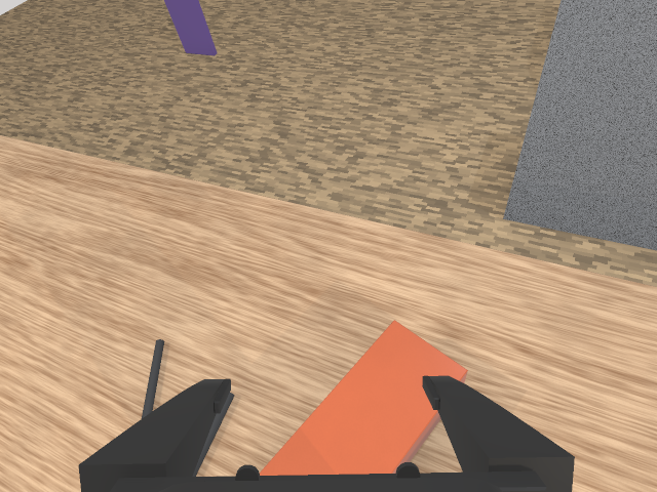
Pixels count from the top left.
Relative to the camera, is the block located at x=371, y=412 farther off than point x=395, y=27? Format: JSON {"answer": false}
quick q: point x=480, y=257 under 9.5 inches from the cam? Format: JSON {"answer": false}
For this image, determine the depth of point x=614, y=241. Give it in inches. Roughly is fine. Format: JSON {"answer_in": 54}
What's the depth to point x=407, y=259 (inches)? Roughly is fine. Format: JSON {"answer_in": 13}
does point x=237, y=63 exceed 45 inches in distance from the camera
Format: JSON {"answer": true}
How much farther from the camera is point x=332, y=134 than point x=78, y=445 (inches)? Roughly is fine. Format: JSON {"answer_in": 67}
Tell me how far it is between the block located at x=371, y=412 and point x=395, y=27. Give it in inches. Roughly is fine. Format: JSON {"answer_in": 108}
